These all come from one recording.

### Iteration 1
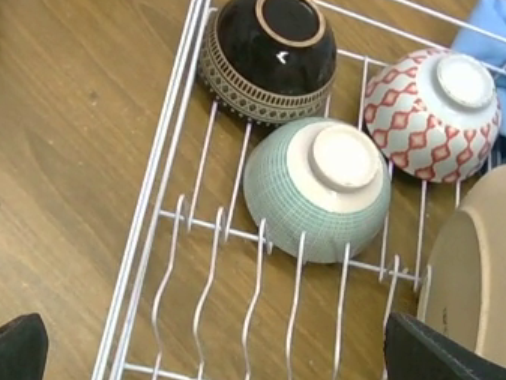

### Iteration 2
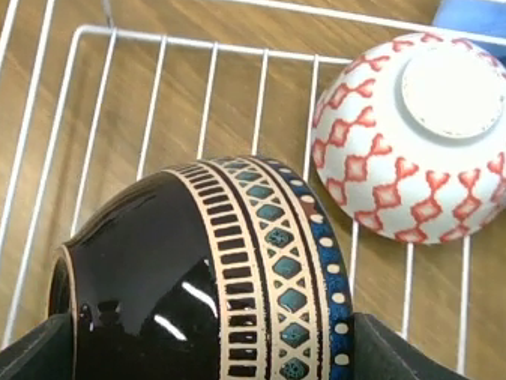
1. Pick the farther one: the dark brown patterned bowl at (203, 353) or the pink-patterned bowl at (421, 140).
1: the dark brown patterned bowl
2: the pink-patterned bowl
2
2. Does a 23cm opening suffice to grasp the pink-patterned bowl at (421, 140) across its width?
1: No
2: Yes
2
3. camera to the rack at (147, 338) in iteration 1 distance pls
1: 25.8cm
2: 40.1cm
2
